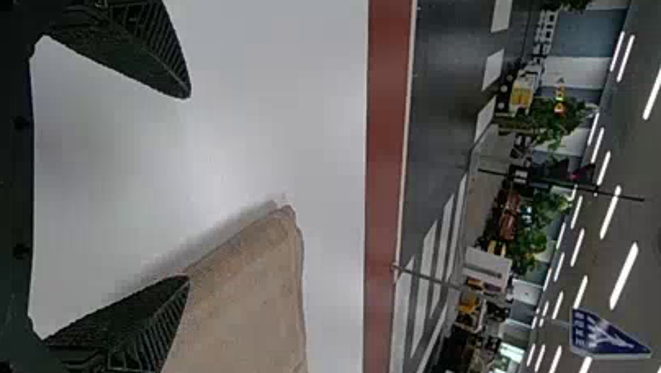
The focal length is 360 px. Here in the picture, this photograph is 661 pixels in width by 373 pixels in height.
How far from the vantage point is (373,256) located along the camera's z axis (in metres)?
3.19

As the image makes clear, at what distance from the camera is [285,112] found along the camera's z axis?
338 millimetres

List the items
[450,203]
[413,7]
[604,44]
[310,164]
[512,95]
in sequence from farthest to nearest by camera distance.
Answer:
1. [604,44]
2. [512,95]
3. [450,203]
4. [413,7]
5. [310,164]

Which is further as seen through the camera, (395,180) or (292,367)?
(395,180)

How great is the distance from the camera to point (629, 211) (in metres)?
6.16

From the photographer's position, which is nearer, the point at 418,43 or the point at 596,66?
the point at 418,43

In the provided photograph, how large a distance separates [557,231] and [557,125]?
5313 millimetres

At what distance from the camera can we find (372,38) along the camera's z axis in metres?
2.26

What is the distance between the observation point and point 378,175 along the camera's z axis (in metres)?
2.89

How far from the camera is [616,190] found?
7208 millimetres

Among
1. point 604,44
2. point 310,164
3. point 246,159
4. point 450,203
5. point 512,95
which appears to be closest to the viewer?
point 246,159

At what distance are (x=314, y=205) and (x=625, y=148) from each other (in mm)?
9271

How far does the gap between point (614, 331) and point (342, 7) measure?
3.36 metres

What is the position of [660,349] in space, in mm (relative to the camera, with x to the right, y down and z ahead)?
(3716, 1839, 3971)

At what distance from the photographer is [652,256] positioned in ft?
15.63

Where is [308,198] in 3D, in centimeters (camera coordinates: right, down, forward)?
(-2.5, 1.4, 40.3)

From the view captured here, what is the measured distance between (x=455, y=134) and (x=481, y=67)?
144.5 cm

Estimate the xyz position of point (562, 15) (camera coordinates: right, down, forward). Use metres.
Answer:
(7.718, -5.708, 11.702)

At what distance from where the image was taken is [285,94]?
332 mm

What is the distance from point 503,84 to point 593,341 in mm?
6675

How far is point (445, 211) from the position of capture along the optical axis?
17.773 feet

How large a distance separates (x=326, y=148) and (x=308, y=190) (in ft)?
0.18

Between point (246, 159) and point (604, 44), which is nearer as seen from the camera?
point (246, 159)
